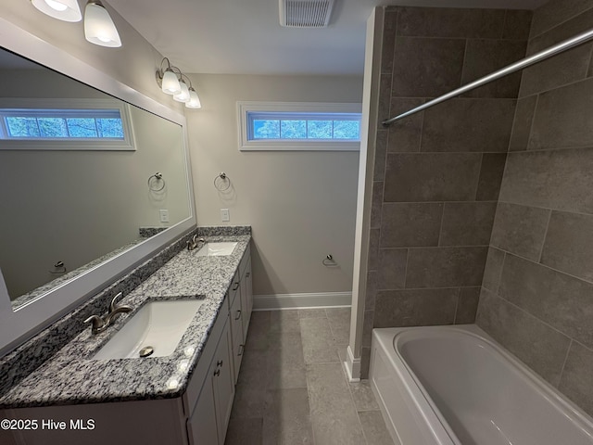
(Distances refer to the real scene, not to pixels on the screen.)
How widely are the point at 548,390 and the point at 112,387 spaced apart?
1977mm

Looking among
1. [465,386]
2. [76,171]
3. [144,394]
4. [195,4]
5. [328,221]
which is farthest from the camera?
[328,221]

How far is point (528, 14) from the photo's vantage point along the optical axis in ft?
4.34

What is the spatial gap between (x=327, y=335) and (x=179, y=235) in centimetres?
169

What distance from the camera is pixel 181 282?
1.47 metres

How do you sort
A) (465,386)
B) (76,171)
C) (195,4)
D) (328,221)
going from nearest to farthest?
(76,171), (195,4), (465,386), (328,221)

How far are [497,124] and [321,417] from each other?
7.07 feet

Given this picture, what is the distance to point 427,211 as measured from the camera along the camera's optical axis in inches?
59.7

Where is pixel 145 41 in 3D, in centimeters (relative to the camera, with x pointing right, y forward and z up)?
(-105, 163, 126)

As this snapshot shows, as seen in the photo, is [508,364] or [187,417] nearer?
[187,417]

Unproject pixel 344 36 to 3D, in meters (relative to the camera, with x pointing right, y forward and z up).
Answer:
(0.32, 1.58, 1.26)

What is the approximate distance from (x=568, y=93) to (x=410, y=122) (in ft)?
2.28

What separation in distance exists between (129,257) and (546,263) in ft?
7.59

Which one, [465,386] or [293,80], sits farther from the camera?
[293,80]

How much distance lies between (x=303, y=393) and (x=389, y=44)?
2.32 metres

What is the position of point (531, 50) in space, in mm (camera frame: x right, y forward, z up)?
(1351, 1343, 988)

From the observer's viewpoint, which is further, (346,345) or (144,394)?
(346,345)

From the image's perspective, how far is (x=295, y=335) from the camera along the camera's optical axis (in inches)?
90.1

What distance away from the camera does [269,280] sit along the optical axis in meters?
2.66

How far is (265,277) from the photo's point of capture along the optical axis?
265 centimetres

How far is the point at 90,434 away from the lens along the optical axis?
0.78 m

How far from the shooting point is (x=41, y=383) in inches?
30.4

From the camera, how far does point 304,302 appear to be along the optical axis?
8.92ft
